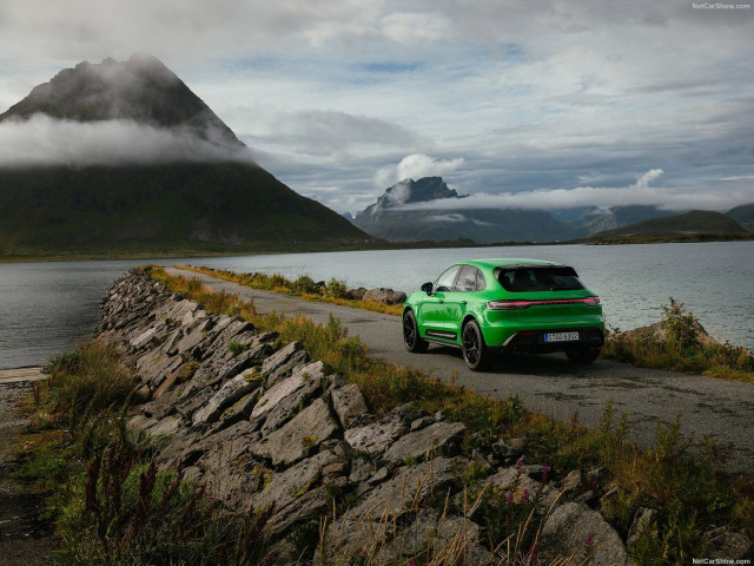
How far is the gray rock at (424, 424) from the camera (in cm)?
733.6
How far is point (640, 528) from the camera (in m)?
4.633
